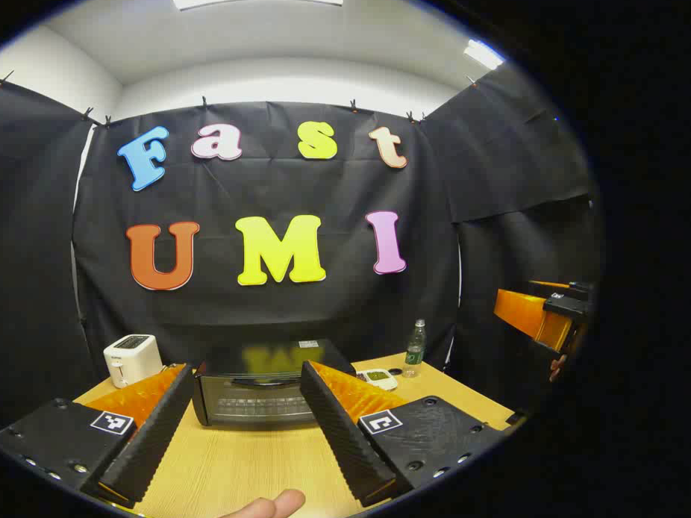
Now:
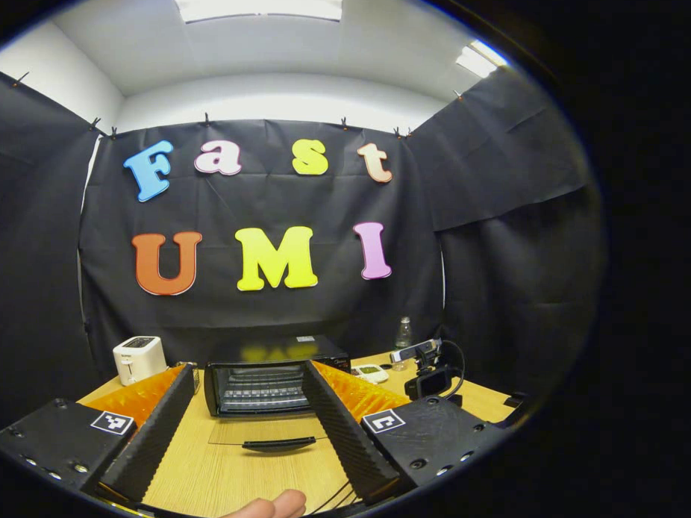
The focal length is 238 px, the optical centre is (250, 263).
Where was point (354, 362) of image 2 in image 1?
[360, 365]
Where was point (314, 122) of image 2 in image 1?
[321, 104]
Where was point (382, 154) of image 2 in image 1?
[395, 139]
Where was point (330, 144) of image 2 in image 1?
[339, 126]
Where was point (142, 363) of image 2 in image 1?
[133, 365]
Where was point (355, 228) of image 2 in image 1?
[367, 217]
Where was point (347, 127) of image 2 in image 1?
[357, 109]
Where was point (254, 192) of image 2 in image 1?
[256, 178]
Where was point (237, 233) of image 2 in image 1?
[238, 223]
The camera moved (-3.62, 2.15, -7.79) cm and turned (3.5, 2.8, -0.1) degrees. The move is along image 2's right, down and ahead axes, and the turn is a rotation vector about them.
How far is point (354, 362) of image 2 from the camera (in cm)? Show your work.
In image 1: (360, 365)
Lens distortion: too large to triangulate
Estimated depth: about 75.5 cm
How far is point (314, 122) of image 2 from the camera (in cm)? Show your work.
In image 1: (321, 104)
Lens distortion: too large to triangulate
Estimated depth: about 105.0 cm
